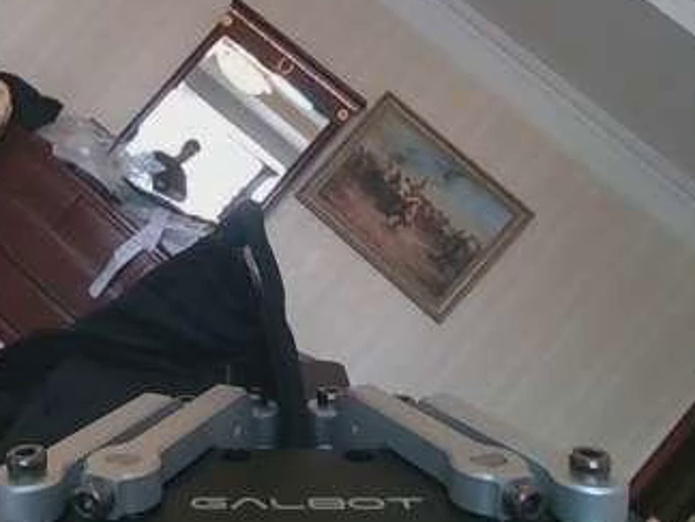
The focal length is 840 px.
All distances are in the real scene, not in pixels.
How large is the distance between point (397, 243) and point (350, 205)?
10.16 inches

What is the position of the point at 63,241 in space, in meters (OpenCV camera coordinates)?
(-1.077, -0.071, 3.093)

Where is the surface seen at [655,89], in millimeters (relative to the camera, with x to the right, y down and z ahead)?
(1129, -642, 3218)

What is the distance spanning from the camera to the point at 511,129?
3.709m

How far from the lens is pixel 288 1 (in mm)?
3690

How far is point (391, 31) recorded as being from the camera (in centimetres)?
370.6

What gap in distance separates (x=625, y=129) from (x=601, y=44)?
23.60 inches

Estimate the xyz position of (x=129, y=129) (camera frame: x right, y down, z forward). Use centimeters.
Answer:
(-94.8, -57.1, 355.3)

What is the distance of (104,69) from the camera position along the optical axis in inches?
142.72

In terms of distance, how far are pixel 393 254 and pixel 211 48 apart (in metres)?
1.195

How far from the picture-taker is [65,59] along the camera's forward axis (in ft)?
11.866

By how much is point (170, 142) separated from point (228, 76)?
38.7 cm

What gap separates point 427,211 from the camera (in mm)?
3657

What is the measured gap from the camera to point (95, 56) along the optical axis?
3625mm

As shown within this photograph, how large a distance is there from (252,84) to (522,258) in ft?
4.495

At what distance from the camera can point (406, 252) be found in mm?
3647

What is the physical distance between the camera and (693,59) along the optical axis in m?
2.882

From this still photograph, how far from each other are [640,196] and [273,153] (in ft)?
5.133
